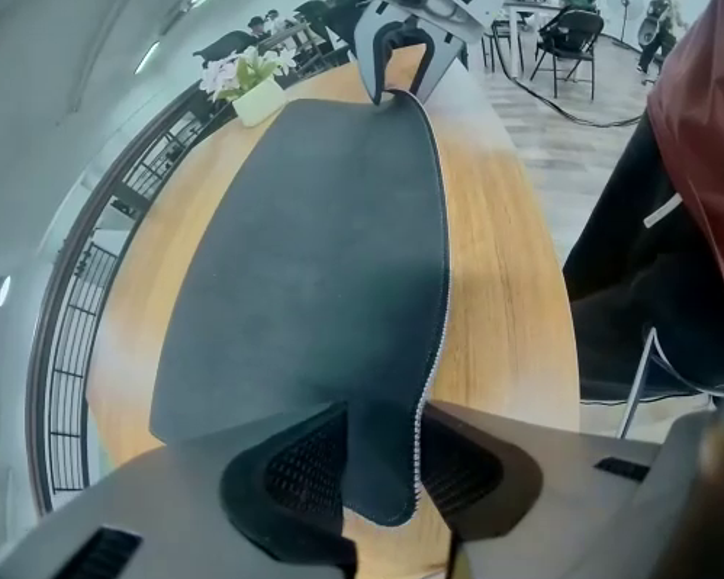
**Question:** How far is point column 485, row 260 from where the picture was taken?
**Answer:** Roughly 130 mm.

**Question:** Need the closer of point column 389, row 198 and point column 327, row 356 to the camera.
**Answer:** Point column 327, row 356, by the look of it.

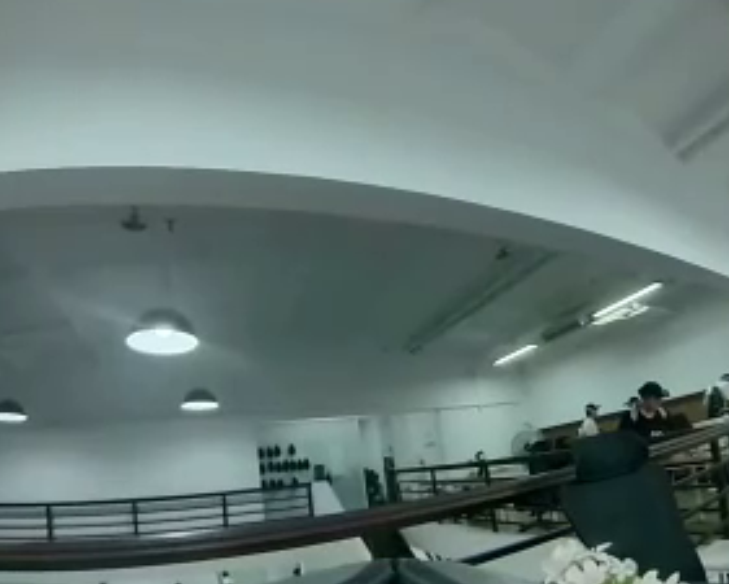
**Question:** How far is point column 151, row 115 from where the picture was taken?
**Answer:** Roughly 1540 mm.

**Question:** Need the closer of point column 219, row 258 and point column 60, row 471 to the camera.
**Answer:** Point column 219, row 258, by the look of it.

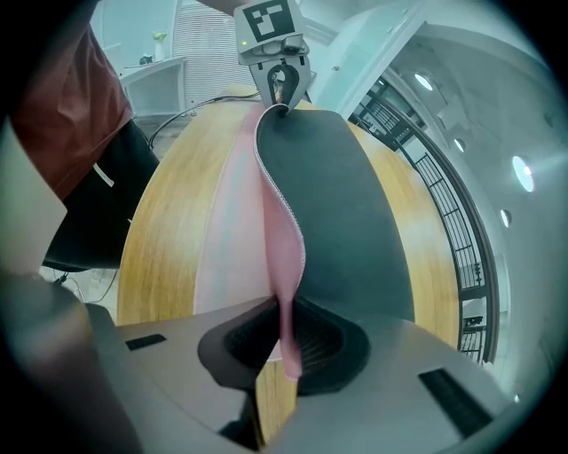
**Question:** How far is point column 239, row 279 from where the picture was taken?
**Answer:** Roughly 109 mm.

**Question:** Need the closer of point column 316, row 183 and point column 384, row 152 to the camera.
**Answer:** Point column 316, row 183, by the look of it.

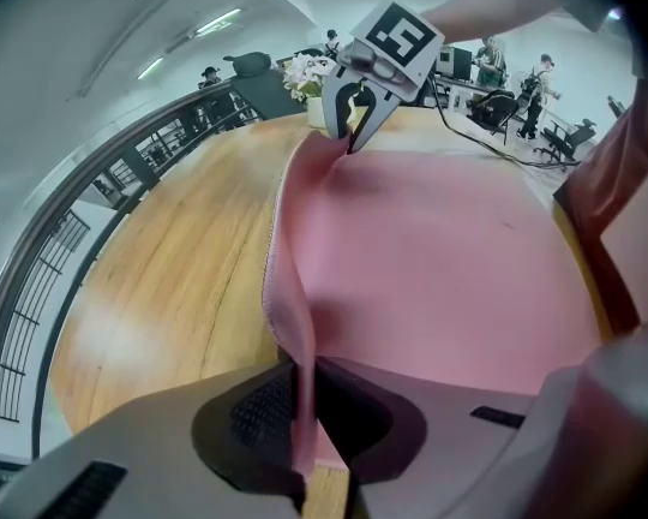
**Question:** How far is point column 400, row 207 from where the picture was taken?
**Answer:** Roughly 196 mm.

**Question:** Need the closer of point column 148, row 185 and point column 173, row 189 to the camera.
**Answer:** Point column 173, row 189, by the look of it.

